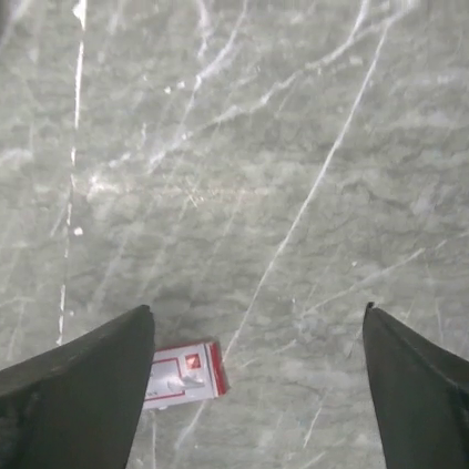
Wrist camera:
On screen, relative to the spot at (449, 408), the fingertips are higher.
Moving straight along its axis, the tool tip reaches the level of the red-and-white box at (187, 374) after 2.1 inches.
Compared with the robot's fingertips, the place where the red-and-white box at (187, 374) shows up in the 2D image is lower.
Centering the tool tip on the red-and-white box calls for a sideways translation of 2.1 inches left.
